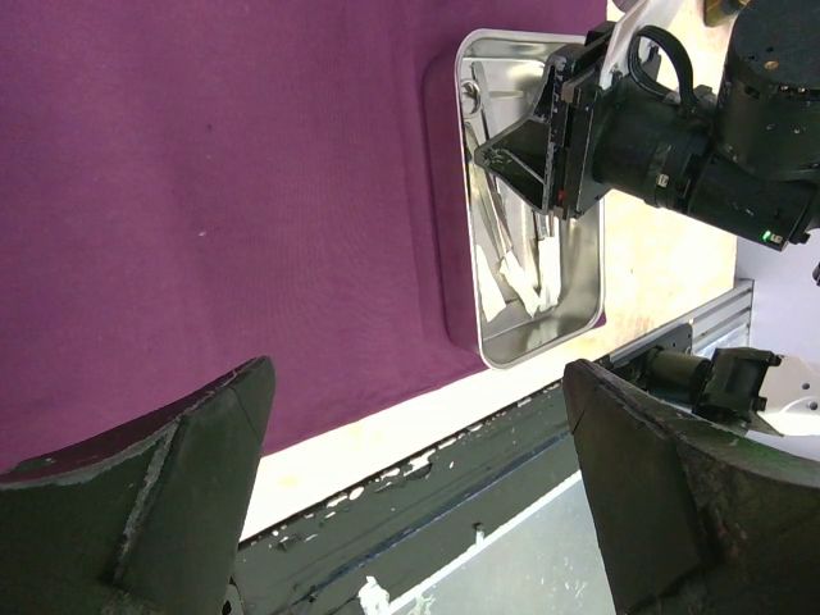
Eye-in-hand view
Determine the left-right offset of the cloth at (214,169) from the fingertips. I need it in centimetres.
About 11.5 centimetres to the left, I think.

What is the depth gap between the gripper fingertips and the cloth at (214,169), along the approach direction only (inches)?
6.1 inches ahead.

